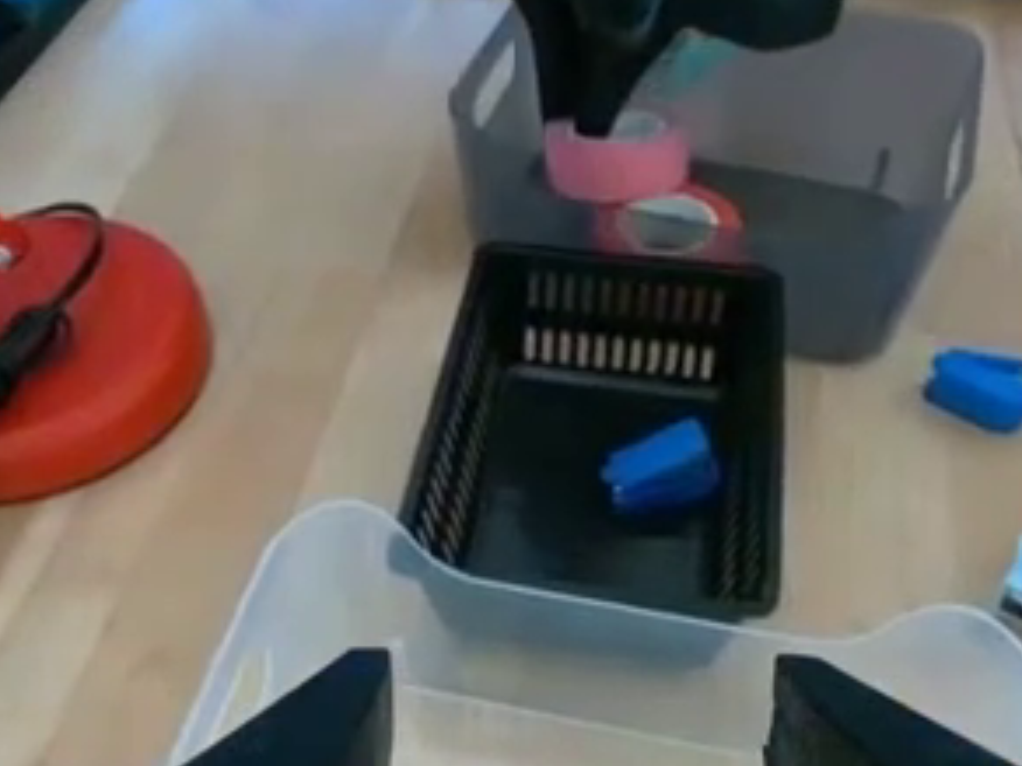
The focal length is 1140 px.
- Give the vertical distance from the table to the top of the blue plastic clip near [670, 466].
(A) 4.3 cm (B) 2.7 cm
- B
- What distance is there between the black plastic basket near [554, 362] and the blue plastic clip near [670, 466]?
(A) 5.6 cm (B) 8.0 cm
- B
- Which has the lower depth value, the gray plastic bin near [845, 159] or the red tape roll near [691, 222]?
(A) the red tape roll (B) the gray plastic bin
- A
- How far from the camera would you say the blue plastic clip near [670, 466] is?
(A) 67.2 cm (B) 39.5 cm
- B
